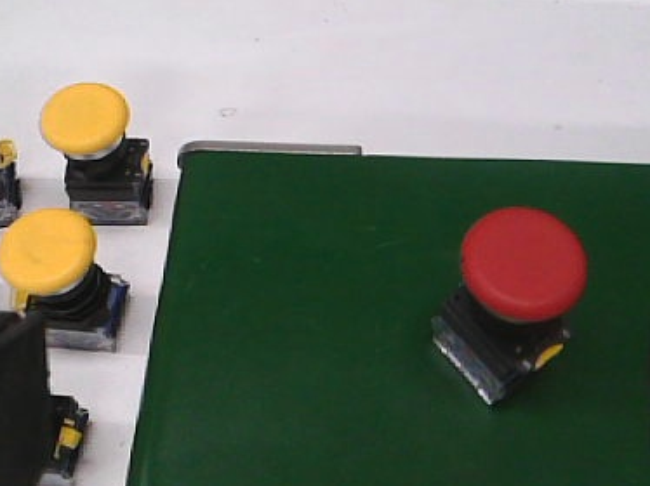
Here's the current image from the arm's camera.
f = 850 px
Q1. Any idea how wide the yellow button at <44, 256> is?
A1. Approximately 3.6 centimeters.

